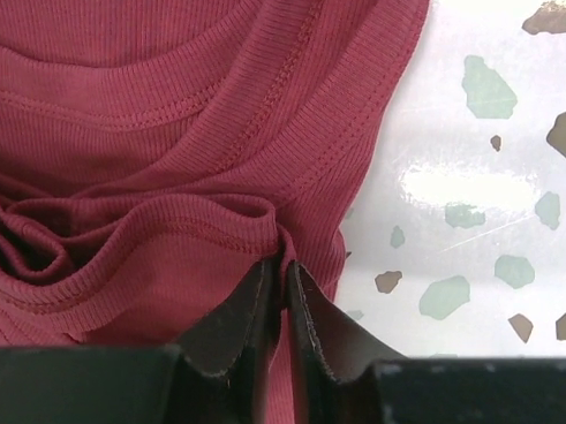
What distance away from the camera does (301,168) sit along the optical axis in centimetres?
14.1

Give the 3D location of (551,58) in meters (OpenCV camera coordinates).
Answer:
(0.079, -0.045, 0.132)

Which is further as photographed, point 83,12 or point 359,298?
point 359,298

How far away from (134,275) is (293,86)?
0.263ft

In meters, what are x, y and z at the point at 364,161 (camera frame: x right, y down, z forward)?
(0.026, -0.016, 0.145)

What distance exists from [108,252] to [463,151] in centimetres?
11.6

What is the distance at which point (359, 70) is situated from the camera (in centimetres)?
12.8

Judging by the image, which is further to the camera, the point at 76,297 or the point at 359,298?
the point at 359,298

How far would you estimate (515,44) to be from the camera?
132mm

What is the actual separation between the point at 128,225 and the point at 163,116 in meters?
0.04

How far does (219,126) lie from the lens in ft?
0.46

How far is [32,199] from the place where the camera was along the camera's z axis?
156 millimetres

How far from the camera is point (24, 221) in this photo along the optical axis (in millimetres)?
143

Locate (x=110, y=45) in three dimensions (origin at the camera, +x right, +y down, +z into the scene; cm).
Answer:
(-5.4, -5.2, 14.1)

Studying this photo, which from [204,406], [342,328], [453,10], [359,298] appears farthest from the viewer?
[359,298]

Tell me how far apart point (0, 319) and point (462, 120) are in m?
0.18

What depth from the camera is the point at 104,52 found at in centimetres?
14.2

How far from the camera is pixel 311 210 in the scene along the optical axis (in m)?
0.15

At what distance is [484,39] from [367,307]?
10.1 cm

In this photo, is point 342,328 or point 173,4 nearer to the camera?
point 342,328

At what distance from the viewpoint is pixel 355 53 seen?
126 millimetres

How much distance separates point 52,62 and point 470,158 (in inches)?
5.44

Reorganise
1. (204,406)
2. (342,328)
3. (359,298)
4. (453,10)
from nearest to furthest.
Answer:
(204,406) < (342,328) < (453,10) < (359,298)
